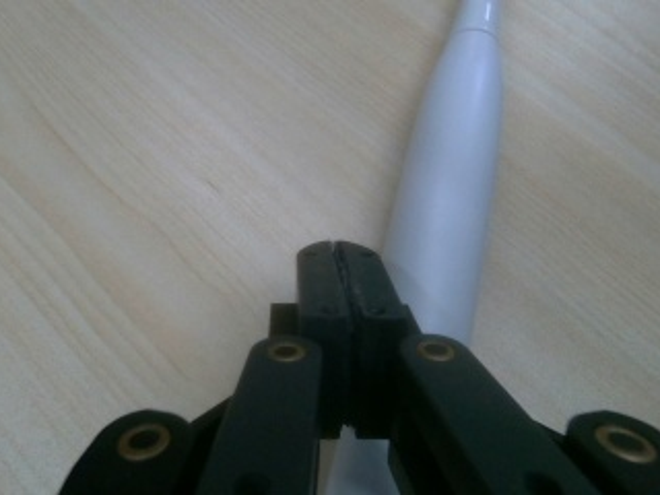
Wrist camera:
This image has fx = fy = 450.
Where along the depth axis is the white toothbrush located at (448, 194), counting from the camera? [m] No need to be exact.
about 0.13 meters
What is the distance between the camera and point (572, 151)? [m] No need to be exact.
about 0.15 meters
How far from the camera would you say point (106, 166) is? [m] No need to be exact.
about 0.13 meters
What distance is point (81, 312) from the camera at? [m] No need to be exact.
about 0.12 meters
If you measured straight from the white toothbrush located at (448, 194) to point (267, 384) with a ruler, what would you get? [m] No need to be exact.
about 0.08 meters
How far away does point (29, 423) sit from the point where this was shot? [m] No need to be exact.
about 0.11 meters
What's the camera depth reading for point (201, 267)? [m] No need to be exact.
about 0.13 meters
